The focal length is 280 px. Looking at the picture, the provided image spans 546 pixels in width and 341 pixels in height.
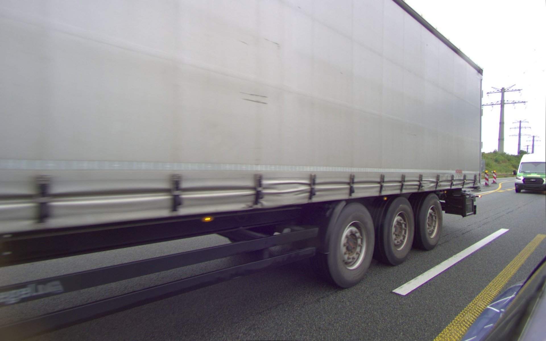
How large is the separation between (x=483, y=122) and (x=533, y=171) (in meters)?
16.9

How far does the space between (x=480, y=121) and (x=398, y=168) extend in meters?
4.33

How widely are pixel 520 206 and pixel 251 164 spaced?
1361cm

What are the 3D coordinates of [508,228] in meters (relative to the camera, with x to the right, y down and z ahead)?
(5.97, 1.48, 7.07)

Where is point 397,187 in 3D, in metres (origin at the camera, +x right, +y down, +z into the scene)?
(1.87, 0.28, 4.14)

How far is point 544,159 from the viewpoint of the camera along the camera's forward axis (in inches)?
751

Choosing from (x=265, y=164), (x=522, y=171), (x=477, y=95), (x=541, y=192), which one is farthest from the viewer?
(x=522, y=171)

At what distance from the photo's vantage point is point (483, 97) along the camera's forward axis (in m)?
7.08

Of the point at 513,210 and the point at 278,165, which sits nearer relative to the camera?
the point at 278,165

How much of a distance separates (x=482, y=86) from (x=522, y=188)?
17.4m

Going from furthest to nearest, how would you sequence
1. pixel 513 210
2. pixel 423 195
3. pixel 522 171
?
pixel 522 171, pixel 513 210, pixel 423 195

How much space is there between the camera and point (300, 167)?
2680mm

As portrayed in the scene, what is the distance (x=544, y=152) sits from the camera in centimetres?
1963

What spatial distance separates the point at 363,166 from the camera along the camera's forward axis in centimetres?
349

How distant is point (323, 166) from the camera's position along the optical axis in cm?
295

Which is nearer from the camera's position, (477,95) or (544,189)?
(477,95)

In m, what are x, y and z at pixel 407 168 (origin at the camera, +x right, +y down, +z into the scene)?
(2.12, 0.02, 4.33)

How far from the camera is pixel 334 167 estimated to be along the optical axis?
3.07 metres

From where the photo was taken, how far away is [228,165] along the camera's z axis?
2.19 m

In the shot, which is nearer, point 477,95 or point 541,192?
point 477,95

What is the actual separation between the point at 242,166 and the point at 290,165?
0.52 m

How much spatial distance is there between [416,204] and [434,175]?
0.65m

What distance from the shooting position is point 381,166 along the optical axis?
3789mm
